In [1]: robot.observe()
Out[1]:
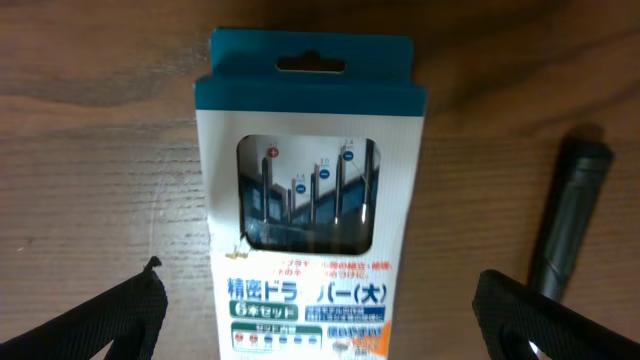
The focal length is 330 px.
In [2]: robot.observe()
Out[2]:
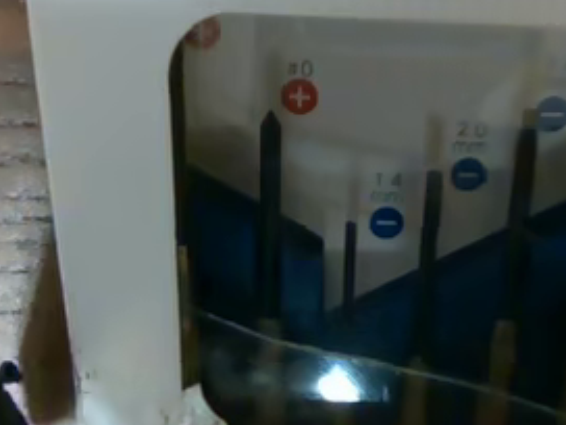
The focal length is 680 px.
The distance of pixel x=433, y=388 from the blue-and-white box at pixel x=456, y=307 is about 1.0 centimetres.
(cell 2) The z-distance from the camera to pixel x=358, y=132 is 8.0 centimetres.
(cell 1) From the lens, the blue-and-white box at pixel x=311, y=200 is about 12.3 centimetres away.
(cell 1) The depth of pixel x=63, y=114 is 12.8 centimetres.
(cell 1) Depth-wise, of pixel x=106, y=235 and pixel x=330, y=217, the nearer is pixel x=330, y=217.
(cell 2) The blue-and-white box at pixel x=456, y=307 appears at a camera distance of 7.7 centimetres.
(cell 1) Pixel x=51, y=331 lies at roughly 6.1 centimetres from the camera.
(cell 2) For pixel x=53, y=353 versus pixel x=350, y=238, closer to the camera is pixel x=350, y=238.
